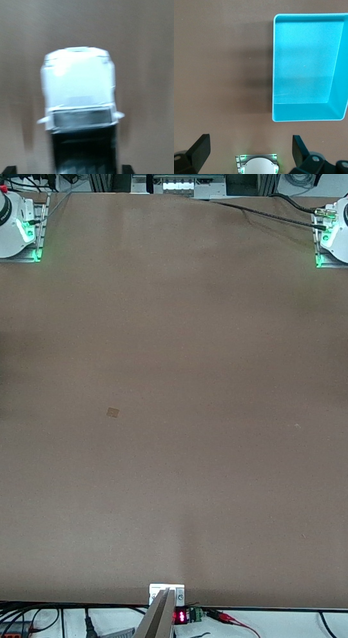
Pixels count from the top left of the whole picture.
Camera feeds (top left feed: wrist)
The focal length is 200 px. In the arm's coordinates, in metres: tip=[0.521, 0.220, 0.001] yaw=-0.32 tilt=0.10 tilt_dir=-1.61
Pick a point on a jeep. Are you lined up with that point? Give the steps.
Jeep: pixel (78, 89)
Where the gripper would land: (70, 171)
Error right in the picture ≈ 0.009 m
Error up in the picture ≈ 0.072 m
Picture right, in the arm's axes = (cos(yaw), sin(yaw)) = (cos(-0.32), sin(-0.32)) = (0.949, -0.315)
Picture up, in the arm's axes = (-sin(yaw), cos(yaw)) = (0.315, 0.949)
Move = error right × picture right + error up × picture up = 0.009 × (0.949, -0.315) + 0.072 × (0.315, 0.949) = (0.031, 0.065) m
Goal = tip + move = (0.521, 0.220) + (0.031, 0.065) = (0.552, 0.285) m
Length of the move = √(0.031² + 0.065²) = 0.072 m
Lined up (within 0.02 m)? 0.072 ≥ 0.02, so no
